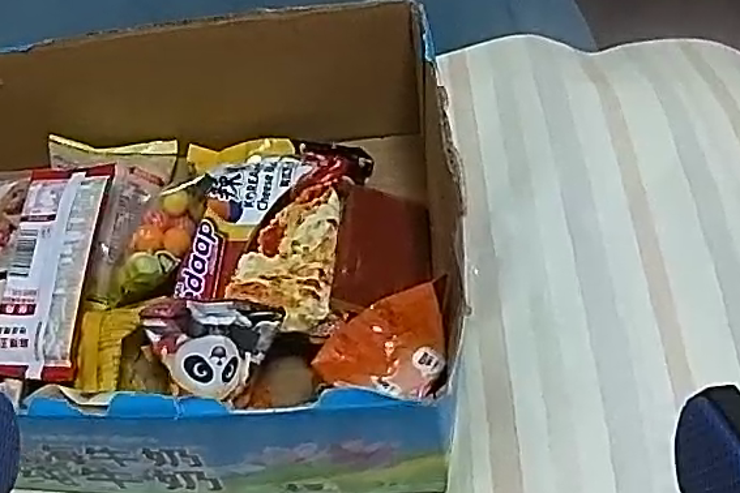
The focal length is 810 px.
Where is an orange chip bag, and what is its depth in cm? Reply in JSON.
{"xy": [389, 348], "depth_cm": 38.3}
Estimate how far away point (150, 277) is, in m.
0.458
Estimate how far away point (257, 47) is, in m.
0.518
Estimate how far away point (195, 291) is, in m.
0.455
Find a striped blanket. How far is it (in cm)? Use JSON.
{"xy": [672, 231], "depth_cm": 46.6}
